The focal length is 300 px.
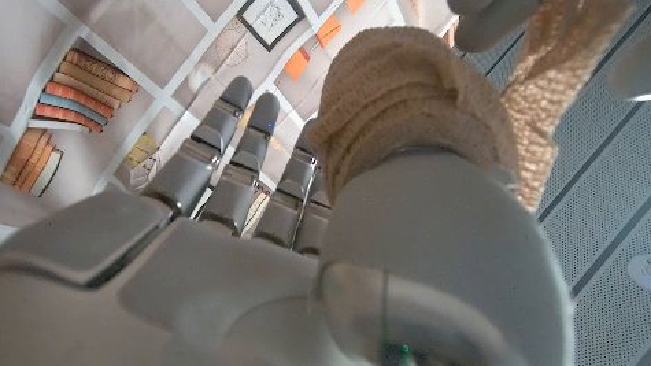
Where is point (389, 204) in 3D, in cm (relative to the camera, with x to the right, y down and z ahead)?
(1.3, 0.4, 6.5)

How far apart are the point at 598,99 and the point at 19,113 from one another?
6.138ft

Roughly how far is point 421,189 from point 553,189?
4.901 feet

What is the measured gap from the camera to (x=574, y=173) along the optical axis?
128.7cm

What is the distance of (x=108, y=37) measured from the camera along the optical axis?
447 mm

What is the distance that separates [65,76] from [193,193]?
1.756 feet

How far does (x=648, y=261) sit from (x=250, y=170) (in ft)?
4.64

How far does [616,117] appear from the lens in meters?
1.32

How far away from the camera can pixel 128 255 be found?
0.203ft

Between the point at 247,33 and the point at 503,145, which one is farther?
the point at 247,33

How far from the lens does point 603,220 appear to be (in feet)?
3.88

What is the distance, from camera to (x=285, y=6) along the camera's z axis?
599 mm

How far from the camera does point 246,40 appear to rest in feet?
1.91

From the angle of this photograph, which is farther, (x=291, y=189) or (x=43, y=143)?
(x=43, y=143)

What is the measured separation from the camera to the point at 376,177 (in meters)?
0.07

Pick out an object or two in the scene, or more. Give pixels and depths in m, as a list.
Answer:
- tan wrap (410, 98): 0.080 m

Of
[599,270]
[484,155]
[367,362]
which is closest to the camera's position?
[367,362]

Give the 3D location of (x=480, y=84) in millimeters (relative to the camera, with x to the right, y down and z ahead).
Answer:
(38, -23, 80)
